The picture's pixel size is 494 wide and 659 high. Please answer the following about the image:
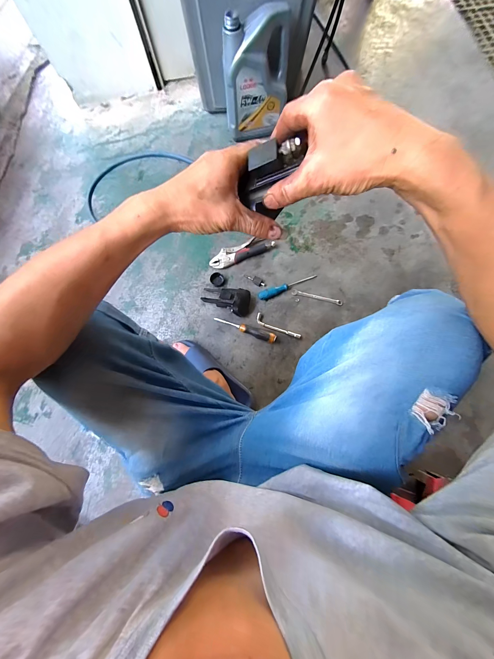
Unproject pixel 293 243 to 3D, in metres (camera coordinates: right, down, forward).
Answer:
(0.154, -0.283, 0.803)

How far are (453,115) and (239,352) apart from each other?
1.199 metres

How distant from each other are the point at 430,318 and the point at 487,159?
1091 millimetres

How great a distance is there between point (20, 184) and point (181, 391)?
1.295 meters

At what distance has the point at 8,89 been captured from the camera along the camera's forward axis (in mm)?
1173

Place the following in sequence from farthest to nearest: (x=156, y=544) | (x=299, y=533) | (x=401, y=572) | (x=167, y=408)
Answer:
(x=167, y=408) > (x=299, y=533) > (x=156, y=544) > (x=401, y=572)

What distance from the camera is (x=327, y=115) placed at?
19.2 cm

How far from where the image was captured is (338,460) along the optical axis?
0.990 feet

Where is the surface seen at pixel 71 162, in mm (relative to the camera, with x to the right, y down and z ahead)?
(-715, -680, 996)

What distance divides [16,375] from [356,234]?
0.888 meters

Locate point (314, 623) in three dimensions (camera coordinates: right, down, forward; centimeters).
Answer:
(4.2, 18.4, 15.3)

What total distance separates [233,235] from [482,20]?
1.391 m

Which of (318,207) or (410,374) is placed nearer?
(410,374)

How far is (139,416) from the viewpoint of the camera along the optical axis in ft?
1.090

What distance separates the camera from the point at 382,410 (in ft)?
0.882

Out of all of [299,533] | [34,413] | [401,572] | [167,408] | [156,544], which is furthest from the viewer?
[34,413]

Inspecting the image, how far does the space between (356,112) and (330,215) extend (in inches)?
27.73

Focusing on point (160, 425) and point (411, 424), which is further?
point (160, 425)

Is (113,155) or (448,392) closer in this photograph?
(448,392)

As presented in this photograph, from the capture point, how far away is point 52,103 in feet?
3.632

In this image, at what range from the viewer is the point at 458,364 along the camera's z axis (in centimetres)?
22.7

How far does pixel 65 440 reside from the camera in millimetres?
709

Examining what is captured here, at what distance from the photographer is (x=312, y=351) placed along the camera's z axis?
14.70 inches
